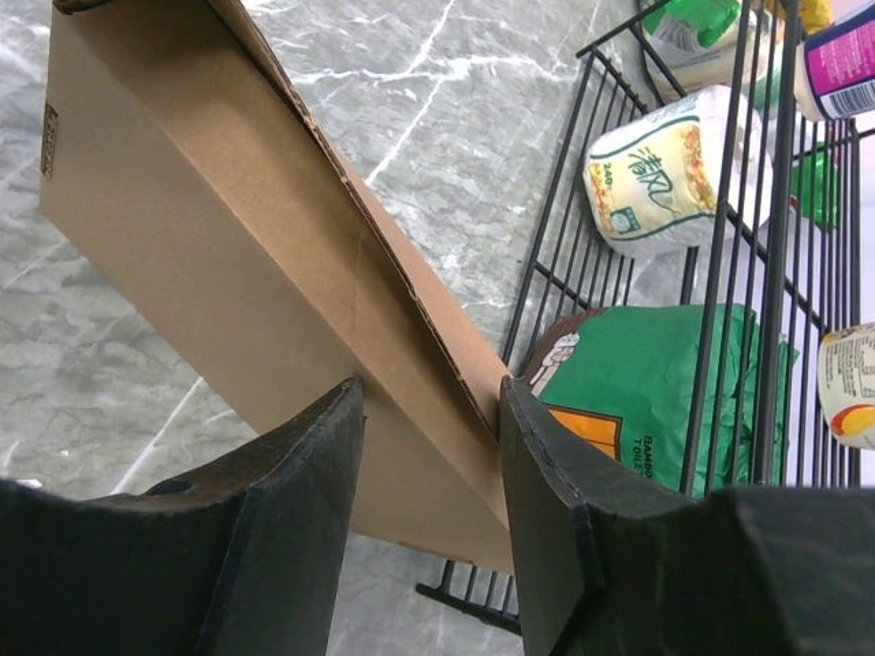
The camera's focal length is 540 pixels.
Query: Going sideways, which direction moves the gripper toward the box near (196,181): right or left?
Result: left
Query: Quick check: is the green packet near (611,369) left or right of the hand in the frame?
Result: right
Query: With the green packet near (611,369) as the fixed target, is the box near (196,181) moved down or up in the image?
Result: down
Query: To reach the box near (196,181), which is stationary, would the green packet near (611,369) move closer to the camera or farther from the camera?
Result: closer
